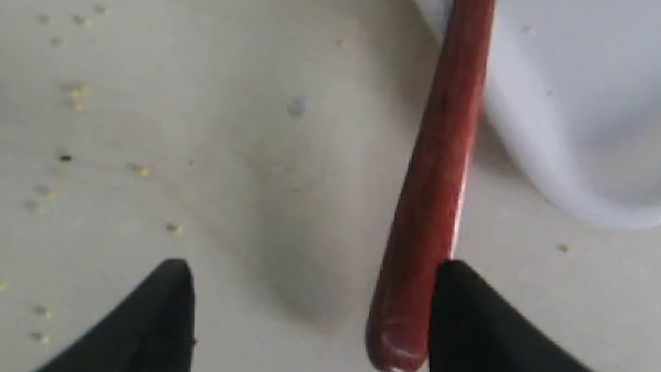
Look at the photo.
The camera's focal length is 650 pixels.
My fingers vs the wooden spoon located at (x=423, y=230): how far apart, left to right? 2.2 centimetres right, more or less.
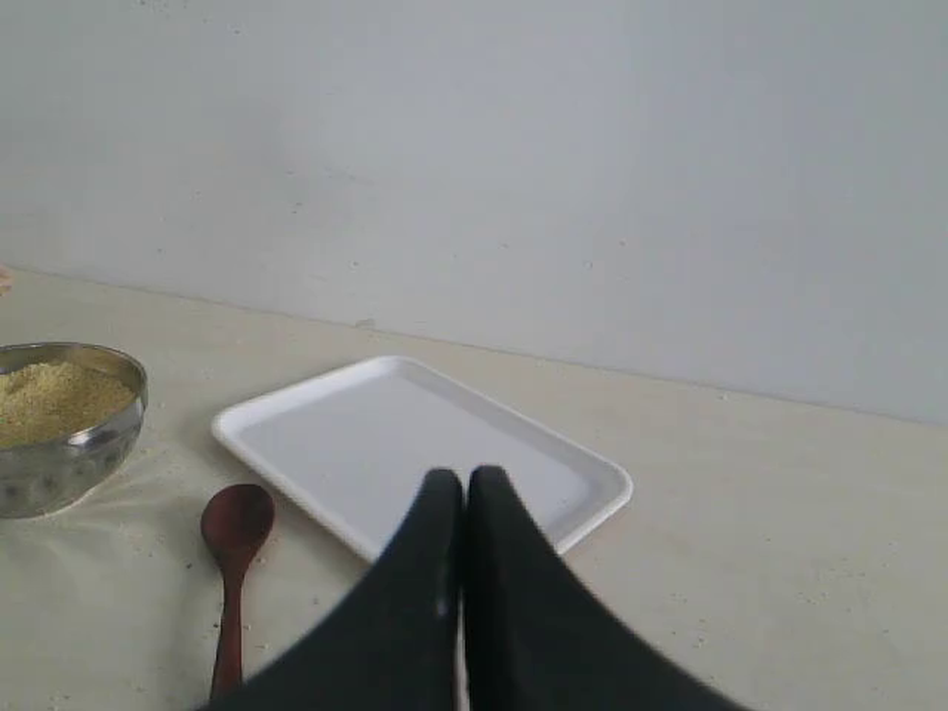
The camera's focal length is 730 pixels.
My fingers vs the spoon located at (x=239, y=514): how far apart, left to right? 13.3 centimetres left, more or less.
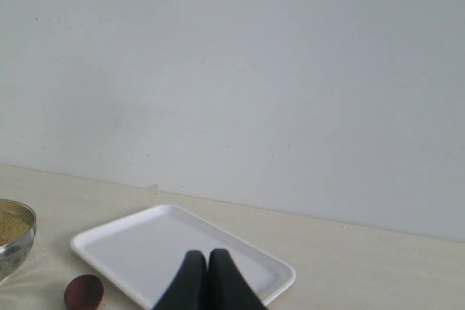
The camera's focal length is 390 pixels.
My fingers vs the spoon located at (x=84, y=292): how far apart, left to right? 13.5 centimetres left, more or less.
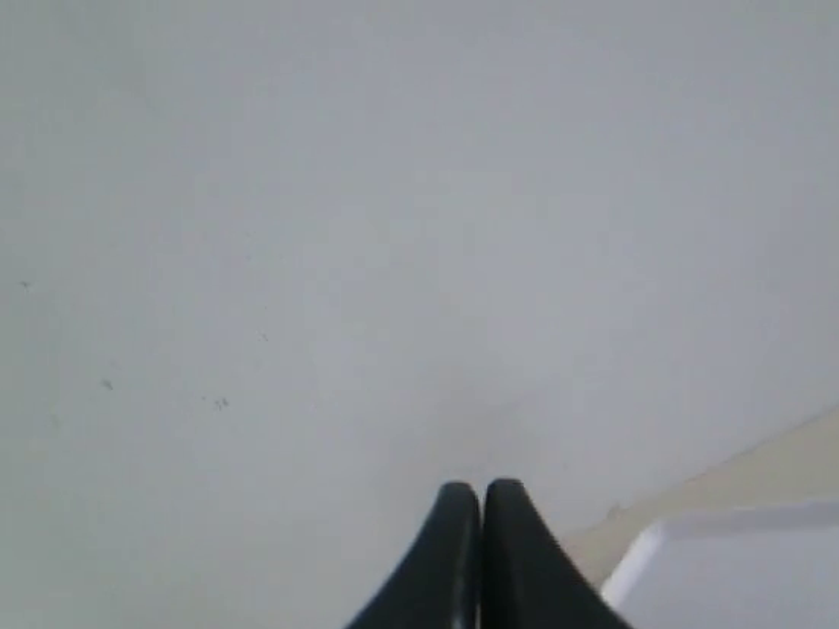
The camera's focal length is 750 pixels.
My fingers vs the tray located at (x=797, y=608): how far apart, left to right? 20.1 centimetres right, more or less.
